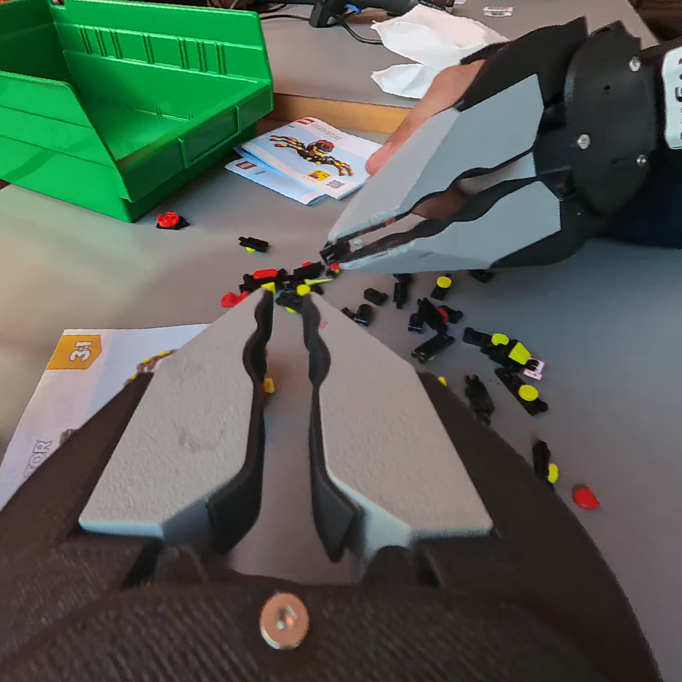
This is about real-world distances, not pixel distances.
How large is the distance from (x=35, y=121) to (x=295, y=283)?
0.693ft

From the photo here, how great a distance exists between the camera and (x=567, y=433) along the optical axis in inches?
8.31

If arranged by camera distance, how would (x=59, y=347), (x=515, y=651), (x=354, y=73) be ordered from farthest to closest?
(x=354, y=73) → (x=59, y=347) → (x=515, y=651)

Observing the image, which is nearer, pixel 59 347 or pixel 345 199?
pixel 59 347

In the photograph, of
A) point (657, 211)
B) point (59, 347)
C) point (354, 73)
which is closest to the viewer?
point (59, 347)

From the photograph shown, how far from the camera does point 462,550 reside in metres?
0.065

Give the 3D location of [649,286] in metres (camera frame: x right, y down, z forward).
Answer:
(0.190, -0.035, 0.290)

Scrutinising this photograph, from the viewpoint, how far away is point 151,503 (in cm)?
6.4

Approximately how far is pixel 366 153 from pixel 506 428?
0.295 m

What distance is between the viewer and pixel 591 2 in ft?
2.440

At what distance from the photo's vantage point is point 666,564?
0.177 meters

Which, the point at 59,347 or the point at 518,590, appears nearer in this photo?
the point at 518,590

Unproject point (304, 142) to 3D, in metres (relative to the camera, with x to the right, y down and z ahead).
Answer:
(-0.041, -0.194, 0.396)

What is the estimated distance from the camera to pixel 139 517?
62mm

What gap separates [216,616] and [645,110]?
24.4cm

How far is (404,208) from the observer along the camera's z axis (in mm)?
148

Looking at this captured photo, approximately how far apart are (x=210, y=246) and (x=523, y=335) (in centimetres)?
21.3

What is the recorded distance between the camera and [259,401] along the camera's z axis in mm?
87

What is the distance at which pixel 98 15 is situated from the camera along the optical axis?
0.400 metres

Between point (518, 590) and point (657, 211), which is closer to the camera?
point (518, 590)

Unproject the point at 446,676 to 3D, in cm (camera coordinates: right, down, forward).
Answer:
(1.1, 3.7, 4.8)

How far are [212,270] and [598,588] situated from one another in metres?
0.257

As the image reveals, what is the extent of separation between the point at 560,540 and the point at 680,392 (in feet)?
0.702
